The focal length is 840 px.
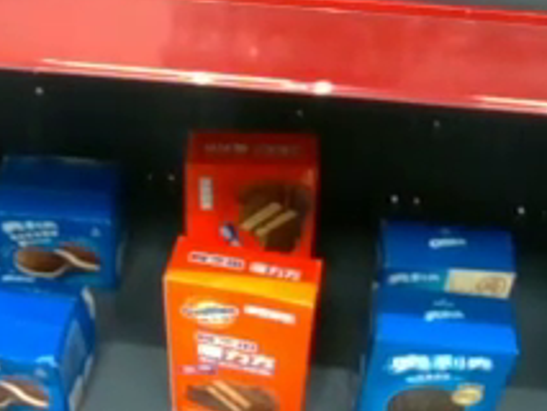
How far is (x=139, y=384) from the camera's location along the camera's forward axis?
2.289ft

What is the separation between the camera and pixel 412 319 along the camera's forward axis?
1.987 feet

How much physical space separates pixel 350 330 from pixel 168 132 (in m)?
0.264

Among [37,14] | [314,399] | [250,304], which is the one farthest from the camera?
[314,399]

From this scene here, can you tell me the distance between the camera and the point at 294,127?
0.809 metres

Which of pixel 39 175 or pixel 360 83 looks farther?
pixel 39 175

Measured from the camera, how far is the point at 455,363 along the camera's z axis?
0.604 meters

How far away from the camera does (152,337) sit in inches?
28.73

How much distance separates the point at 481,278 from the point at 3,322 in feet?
1.161

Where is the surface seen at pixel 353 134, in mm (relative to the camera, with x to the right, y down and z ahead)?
(75, -66, 820)

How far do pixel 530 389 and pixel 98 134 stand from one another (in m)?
0.471

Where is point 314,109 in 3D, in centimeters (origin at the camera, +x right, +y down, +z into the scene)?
(3.7, -8.8, 79.1)

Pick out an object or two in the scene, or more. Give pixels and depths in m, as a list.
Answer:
- orange biscuit box [245, 319]: 0.581 m

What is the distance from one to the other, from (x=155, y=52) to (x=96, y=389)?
0.407m

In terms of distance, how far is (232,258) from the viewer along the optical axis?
1.885ft

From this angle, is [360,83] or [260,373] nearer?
[360,83]

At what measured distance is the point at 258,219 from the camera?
0.660 metres

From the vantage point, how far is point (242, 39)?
1.181 ft
